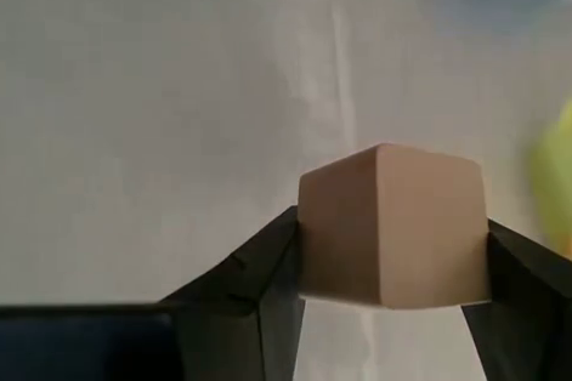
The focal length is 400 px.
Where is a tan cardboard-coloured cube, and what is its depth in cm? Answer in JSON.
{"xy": [394, 217], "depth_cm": 7.3}
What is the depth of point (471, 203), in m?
0.08
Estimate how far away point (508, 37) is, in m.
0.33
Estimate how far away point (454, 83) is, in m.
0.30
